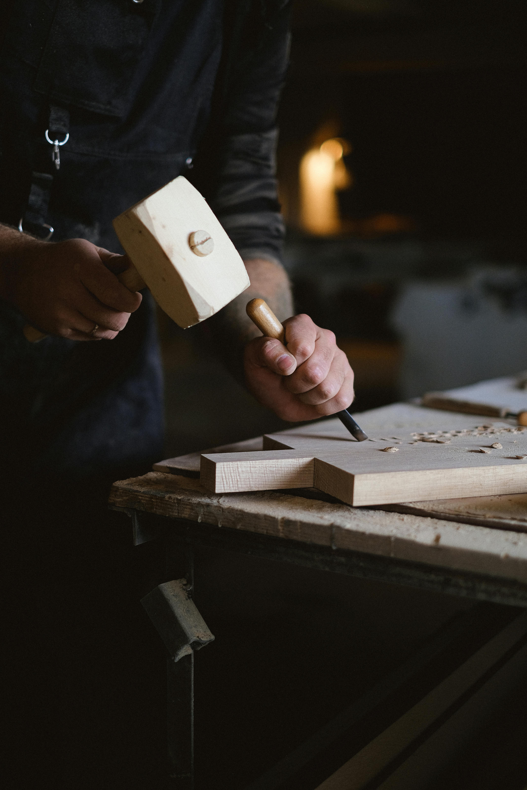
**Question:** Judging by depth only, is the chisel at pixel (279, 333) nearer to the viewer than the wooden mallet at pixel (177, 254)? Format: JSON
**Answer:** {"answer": false}

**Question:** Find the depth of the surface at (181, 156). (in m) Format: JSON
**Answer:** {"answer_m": 1.396}

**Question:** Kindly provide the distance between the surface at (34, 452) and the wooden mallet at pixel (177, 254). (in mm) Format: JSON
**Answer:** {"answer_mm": 566}

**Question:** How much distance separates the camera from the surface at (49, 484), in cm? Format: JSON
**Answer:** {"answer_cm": 142.3}

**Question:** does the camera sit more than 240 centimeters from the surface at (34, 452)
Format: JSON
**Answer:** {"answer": false}

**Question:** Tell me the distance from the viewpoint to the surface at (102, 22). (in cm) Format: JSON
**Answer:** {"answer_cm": 121.6}

